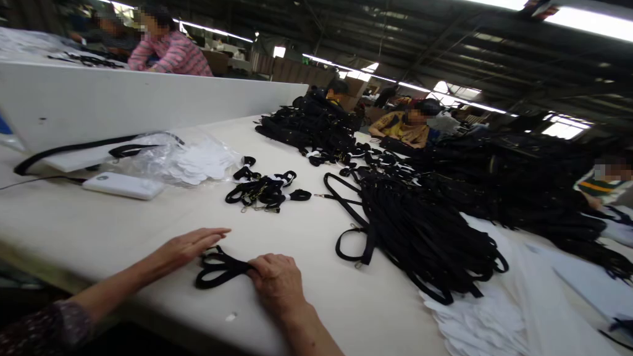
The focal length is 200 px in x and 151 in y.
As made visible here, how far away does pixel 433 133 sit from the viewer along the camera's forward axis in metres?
6.680

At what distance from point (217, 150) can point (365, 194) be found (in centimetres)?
59.4

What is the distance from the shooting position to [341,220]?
640 millimetres

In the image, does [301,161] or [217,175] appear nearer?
[217,175]

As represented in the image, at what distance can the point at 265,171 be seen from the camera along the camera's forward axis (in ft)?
2.375

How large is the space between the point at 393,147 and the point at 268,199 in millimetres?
1276

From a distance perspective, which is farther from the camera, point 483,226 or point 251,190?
point 483,226

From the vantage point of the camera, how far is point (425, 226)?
611mm

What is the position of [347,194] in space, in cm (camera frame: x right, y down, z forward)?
(11.8, 8.5, 76.9)

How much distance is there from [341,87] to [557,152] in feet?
4.736

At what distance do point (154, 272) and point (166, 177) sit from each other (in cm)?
36.1

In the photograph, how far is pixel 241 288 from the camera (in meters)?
0.385

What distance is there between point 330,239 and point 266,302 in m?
0.253

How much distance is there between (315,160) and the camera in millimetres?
982

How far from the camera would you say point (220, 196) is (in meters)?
0.570

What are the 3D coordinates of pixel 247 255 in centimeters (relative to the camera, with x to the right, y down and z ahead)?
(-15.6, 23.2, 44.8)

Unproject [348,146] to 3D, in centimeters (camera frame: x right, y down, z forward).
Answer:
(18.5, -24.1, 115.1)

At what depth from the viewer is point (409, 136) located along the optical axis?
1.800m

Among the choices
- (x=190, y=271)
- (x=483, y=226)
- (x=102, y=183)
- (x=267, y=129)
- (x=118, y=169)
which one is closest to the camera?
(x=190, y=271)

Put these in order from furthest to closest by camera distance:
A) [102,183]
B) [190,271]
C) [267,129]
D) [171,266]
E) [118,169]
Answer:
[267,129] > [118,169] > [102,183] > [190,271] > [171,266]

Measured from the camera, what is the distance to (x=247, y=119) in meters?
1.231

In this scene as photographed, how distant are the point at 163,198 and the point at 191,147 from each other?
27.2 centimetres

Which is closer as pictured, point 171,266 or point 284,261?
point 171,266
